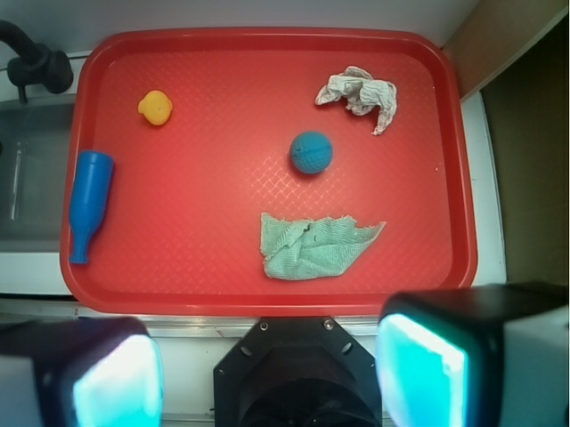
farther from camera: the surface at (229, 411) than the surface at (209, 208)?
No
Tell me how far into the scene the surface at (235, 130) sits, measured from the camera. A rough figure will do.
0.31 m
Could you estimate how far the surface at (379, 255) is from the camera? A rough figure will do.
0.30 m
The surface at (340, 303) is how far from the camera? A rough figure will do.
0.28 m
Let me know the depth of the surface at (97, 165). A rough figure will do.
0.28 m
What depth does the camera see the surface at (20, 72) at? A rough figure will do.
0.29 m
